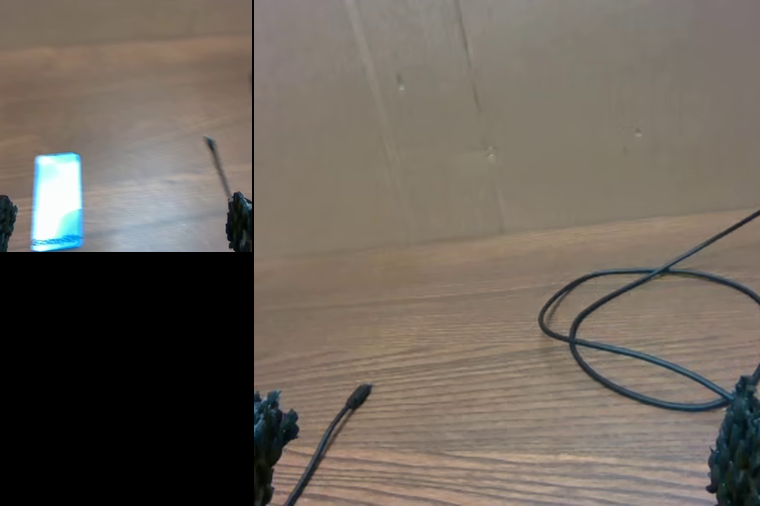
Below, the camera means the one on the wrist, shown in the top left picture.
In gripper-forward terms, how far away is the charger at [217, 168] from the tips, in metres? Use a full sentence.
The remaining forward travel before the fingers are even with the charger at [217, 168] is 0.282 metres.
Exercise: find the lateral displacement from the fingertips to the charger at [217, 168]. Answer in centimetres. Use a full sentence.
Laterally, the charger at [217, 168] lies away from the gripper tips by 17.9 centimetres right.
